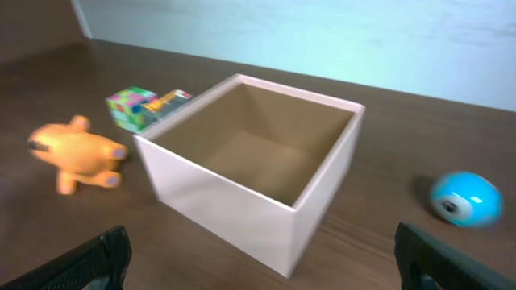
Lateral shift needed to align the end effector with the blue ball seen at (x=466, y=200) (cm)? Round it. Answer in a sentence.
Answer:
The arm's lateral step to align the jaws with the blue ball seen at (x=466, y=200) is 22 cm to the right.
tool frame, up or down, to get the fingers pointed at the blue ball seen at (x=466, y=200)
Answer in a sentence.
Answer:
For pointing at the blue ball seen at (x=466, y=200), the required vertical shift in gripper coordinates is down.
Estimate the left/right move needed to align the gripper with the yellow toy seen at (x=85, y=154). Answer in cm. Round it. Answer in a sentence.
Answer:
The horizontal offset in the image from the tool tip to the yellow toy seen at (x=85, y=154) is 22 cm to the left.
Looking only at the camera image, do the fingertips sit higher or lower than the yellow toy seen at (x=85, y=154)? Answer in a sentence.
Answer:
In the camera image, the fingertips appear lower than the yellow toy seen at (x=85, y=154).
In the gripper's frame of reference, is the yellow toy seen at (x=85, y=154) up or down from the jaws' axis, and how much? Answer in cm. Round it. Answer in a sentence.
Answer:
For the arm to point straight at the yellow toy seen at (x=85, y=154), its up/down shift in the gripper's own frame is 8 cm down.
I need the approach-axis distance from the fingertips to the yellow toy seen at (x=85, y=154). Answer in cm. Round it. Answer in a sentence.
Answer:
Only counting the approach direction, the yellow toy seen at (x=85, y=154) is forward of the fingertip plane by 22 cm.
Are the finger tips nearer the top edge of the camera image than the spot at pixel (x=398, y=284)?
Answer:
Yes.
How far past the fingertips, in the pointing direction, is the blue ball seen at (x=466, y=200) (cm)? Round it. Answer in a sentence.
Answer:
The blue ball seen at (x=466, y=200) lies ahead of the gripper tips, along the gripper axis, by 15 cm.
